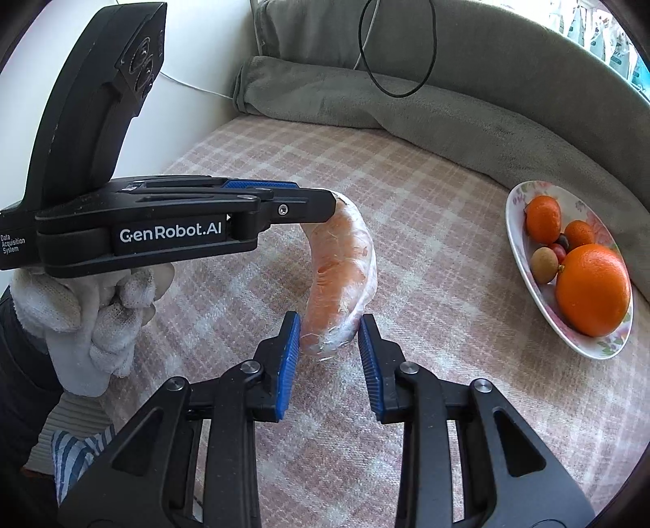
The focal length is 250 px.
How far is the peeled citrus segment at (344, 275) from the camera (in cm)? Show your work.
True size ≈ 3.3 cm
Edge pixels: (313, 275), (376, 275)
Size in the image = 376 - 313 = 63 px
Distance from the camera = focal length · true size / size in the image = 250 · 3.3 / 63 = 13.1 cm
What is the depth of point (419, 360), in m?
0.136
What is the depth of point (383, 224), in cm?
20.1
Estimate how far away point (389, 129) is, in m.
0.269
